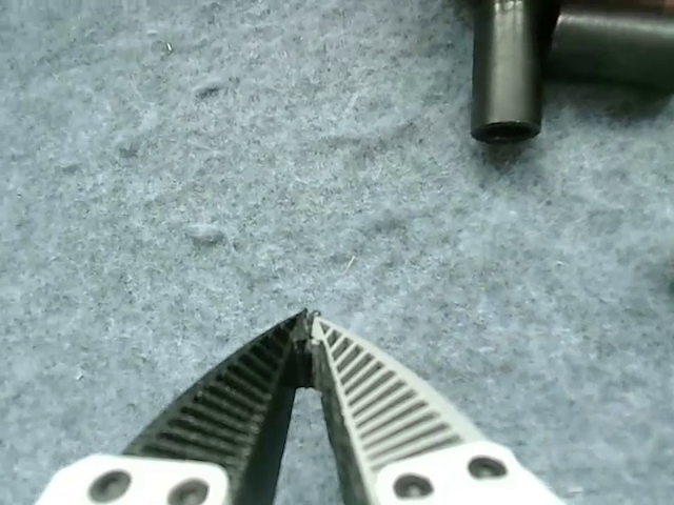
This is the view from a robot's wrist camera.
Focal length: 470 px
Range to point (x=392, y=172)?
Roughly 142 mm.
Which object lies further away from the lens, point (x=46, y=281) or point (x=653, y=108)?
Point (x=46, y=281).
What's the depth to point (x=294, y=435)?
Roughly 143 mm.
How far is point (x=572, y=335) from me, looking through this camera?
Roughly 125 mm.
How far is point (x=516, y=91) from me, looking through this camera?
Roughly 120 mm.
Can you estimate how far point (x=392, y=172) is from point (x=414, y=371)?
Roughly 59 mm.
